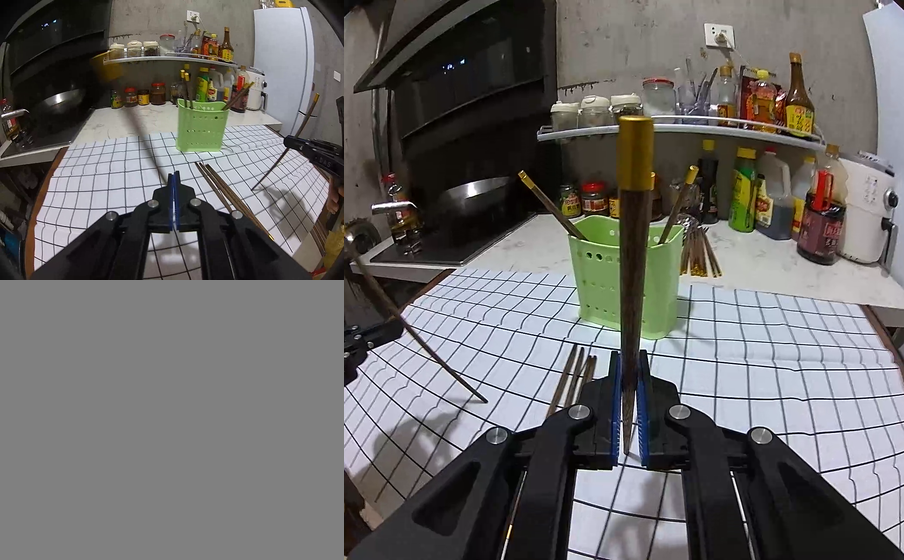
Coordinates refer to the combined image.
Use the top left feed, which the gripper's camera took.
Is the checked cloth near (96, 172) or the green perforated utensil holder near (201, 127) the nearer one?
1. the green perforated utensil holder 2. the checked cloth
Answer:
2
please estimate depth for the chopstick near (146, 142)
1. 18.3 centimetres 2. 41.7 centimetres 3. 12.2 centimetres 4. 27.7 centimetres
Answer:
2
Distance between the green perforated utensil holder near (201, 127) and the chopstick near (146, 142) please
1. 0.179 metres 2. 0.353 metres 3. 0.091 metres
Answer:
1
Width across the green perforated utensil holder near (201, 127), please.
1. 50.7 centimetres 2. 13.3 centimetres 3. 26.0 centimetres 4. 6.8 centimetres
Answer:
2
